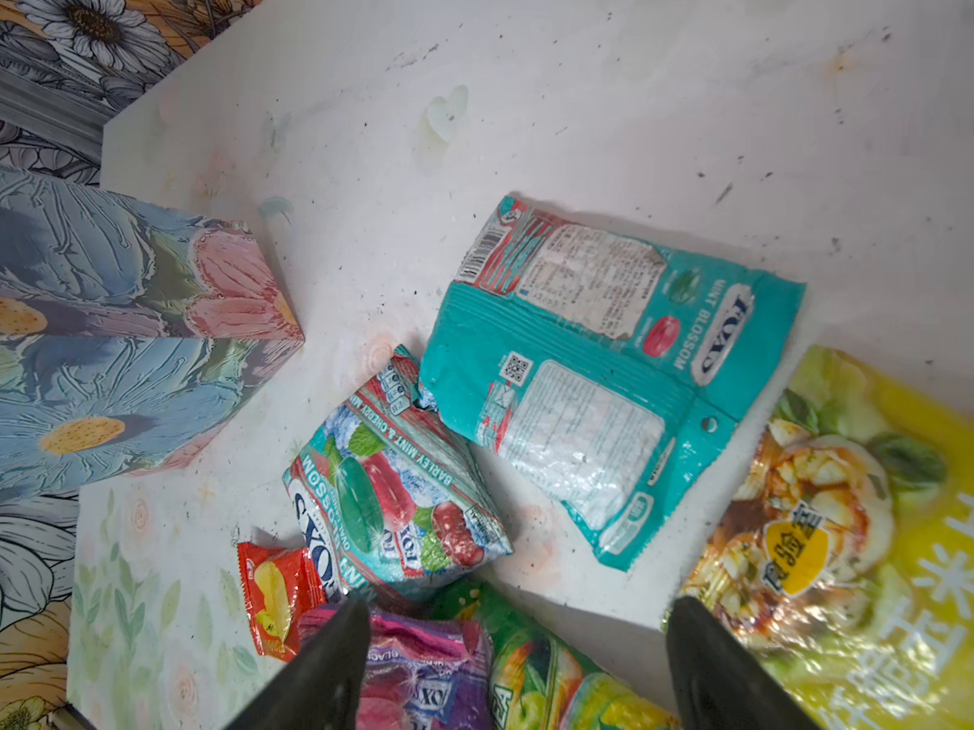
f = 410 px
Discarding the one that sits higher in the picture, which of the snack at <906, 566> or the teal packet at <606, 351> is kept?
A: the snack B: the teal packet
A
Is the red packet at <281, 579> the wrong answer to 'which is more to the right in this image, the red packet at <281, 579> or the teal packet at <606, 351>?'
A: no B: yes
B
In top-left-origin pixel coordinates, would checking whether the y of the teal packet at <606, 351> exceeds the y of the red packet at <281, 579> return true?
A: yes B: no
B
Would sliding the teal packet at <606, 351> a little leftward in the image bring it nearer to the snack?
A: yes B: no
B
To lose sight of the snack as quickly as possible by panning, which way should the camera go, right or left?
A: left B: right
A
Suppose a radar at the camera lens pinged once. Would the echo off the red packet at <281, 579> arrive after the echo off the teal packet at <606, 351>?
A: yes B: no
A
